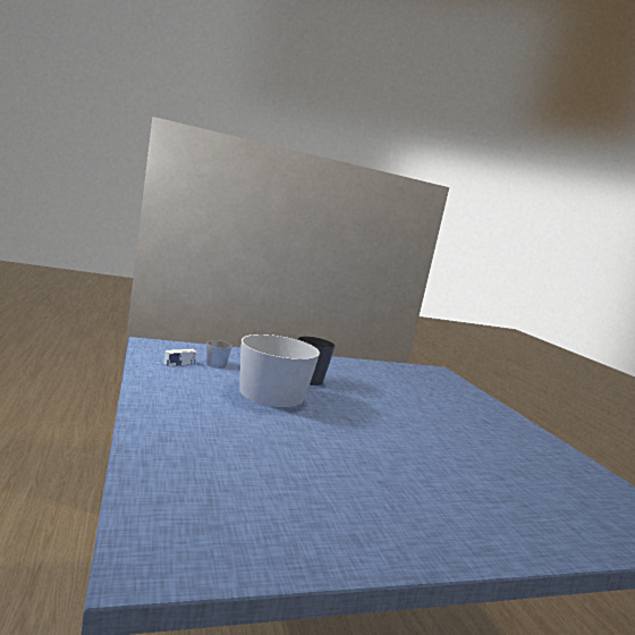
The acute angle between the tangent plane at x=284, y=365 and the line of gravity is 6 degrees.
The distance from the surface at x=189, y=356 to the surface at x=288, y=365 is 26 cm.
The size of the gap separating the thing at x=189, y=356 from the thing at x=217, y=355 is 2 cm.
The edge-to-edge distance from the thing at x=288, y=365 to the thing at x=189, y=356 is 13 cm.
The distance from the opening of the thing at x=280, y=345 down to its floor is 9 cm.
